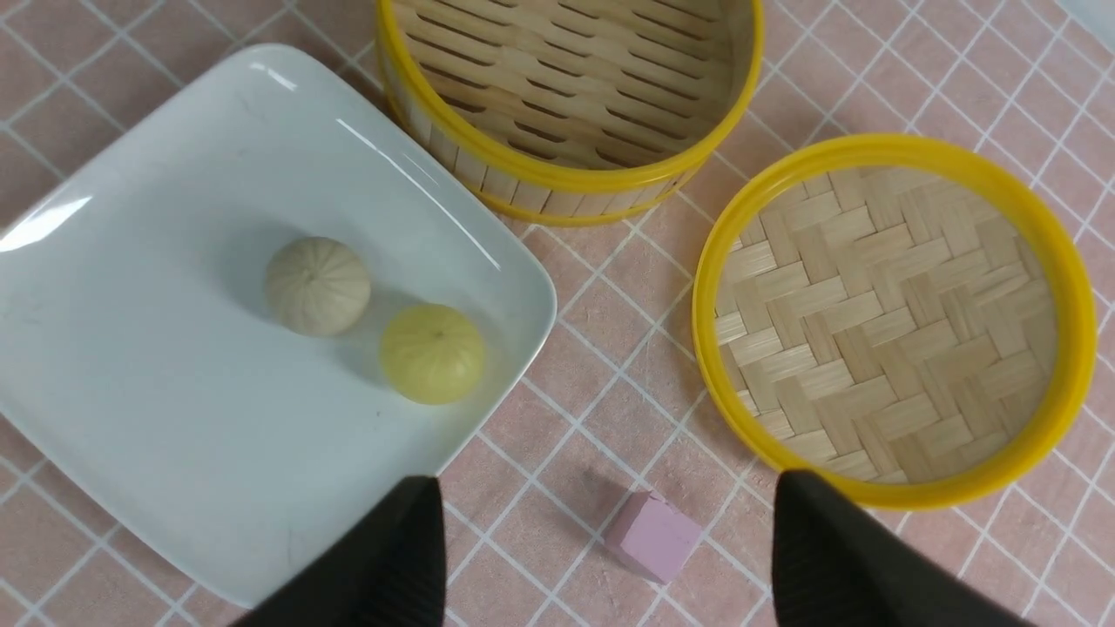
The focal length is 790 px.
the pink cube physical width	4.3 centimeters
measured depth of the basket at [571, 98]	47.4 centimeters
